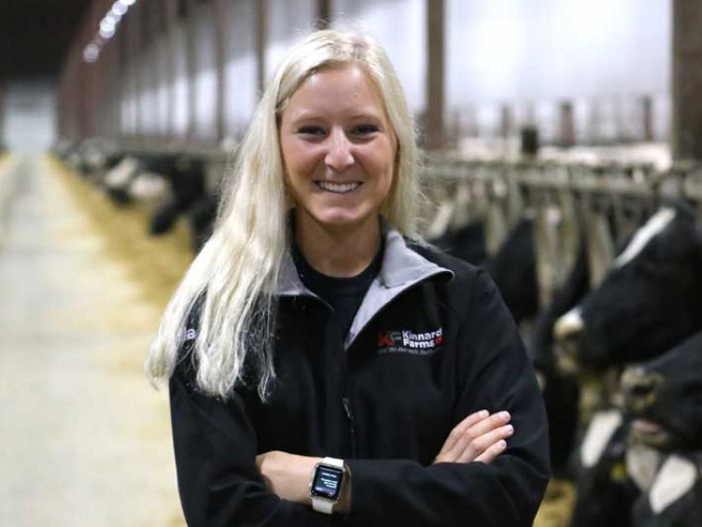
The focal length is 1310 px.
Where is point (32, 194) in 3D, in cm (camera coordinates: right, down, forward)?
(-743, -160, 3050)

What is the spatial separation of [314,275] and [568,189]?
3.81 meters

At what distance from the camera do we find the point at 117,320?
1013 centimetres

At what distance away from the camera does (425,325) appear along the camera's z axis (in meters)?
1.99

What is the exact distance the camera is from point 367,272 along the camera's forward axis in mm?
2043

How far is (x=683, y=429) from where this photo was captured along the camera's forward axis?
12.4ft

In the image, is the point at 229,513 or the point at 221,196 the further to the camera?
the point at 221,196

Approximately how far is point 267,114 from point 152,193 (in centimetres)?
1617

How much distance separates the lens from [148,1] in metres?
31.3

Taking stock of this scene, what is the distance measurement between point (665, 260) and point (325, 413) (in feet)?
8.51

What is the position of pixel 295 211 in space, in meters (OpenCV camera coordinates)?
(-0.09, -0.08, 2.10)

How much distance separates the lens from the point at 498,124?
556 inches

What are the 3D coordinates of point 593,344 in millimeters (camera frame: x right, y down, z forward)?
(820, 273, 4431)

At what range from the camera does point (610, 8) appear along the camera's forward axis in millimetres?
9839

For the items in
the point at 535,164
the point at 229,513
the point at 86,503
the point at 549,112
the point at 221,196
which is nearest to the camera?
the point at 229,513

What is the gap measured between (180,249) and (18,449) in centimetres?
936

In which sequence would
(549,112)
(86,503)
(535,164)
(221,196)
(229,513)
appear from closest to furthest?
(229,513)
(221,196)
(86,503)
(535,164)
(549,112)

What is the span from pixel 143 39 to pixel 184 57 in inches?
131

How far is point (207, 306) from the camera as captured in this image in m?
1.97

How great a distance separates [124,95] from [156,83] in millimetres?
7299

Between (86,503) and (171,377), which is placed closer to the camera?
(171,377)

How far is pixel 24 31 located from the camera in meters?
50.7

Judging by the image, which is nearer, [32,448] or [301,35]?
[301,35]
